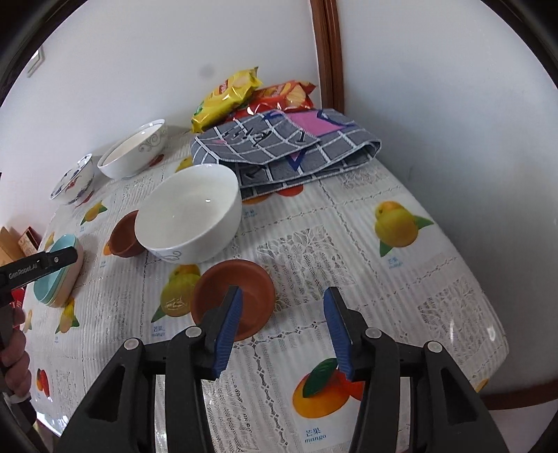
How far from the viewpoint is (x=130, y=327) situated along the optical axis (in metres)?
0.179

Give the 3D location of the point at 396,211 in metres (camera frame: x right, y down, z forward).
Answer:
(0.134, -0.031, 0.230)

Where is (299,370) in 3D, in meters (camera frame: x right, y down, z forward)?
(0.012, 0.107, 0.148)

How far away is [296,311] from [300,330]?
17 millimetres

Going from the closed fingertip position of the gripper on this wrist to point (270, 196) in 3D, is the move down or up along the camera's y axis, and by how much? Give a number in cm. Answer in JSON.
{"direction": "up", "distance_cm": 8.9}

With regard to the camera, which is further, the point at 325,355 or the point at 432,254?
the point at 432,254

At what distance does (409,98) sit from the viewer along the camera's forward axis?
0.939 feet

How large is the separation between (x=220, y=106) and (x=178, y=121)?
193mm

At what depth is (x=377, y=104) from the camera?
0.385 metres

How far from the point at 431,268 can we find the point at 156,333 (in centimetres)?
28.8

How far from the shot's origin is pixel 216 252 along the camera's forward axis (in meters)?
0.200

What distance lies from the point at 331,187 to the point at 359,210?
5.1 cm

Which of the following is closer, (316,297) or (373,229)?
(316,297)

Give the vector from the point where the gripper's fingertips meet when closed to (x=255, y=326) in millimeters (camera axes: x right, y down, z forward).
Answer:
(-22, 29, 17)

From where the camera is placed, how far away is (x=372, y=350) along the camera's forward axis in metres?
0.062

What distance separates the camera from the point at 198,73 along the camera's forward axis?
399mm

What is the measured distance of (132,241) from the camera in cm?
25.0

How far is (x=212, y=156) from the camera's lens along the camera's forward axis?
0.239 m

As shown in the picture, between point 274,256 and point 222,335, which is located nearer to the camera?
point 222,335

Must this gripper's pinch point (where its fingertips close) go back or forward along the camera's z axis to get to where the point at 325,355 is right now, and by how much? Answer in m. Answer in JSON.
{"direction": "forward", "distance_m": 0.024}

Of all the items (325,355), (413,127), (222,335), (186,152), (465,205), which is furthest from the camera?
(186,152)

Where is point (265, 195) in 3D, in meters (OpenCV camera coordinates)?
(-0.023, -0.054, 0.273)

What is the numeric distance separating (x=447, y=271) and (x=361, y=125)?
0.451 meters

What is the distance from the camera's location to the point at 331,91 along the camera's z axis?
50.2 cm

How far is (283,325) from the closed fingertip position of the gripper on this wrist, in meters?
0.058

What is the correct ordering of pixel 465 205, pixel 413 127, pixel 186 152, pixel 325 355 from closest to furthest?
1. pixel 325 355
2. pixel 465 205
3. pixel 413 127
4. pixel 186 152

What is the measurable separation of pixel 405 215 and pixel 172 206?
0.915 ft
